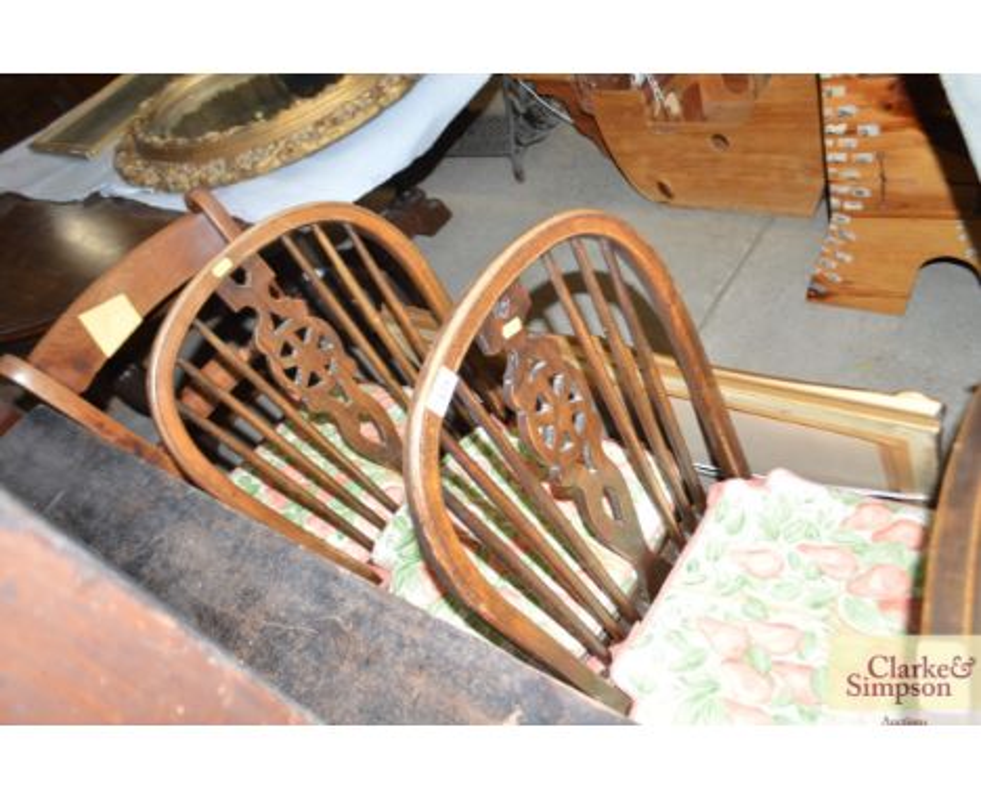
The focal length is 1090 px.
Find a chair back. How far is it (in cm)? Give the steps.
Position in the image: (564, 443)
Edge pixels: (548, 665), (581, 212)
Apparent span = sqrt((581 - 548)^2 + (665 - 212)^2) = 454 px
Physical span: about 50.3 cm
Distance = focal length * physical span / apparent span = 1090 * 50.3 / 454 = 120.8 cm
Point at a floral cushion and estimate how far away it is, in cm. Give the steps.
Position in the image: (770, 604)
Edge pixels: (631, 709), (917, 508)
Apparent span = sqrt((917 - 631)^2 + (709 - 508)^2) = 350 px
Physical span: about 40.1 cm
Distance = focal length * physical span / apparent span = 1090 * 40.1 / 350 = 124.9 cm
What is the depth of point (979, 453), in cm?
82.4
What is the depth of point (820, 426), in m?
1.40
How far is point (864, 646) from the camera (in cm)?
119.5
